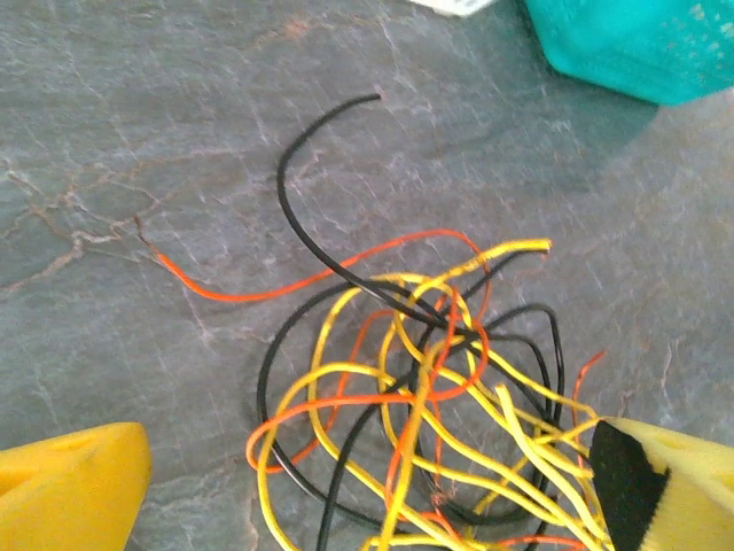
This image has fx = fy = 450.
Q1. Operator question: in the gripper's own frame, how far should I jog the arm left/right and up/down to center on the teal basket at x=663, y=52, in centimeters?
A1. Right 20.2 cm, then up 7.7 cm.

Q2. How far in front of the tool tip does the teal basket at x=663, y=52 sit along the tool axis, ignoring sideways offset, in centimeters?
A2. About 27.8 cm.

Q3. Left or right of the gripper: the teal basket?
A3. Right.

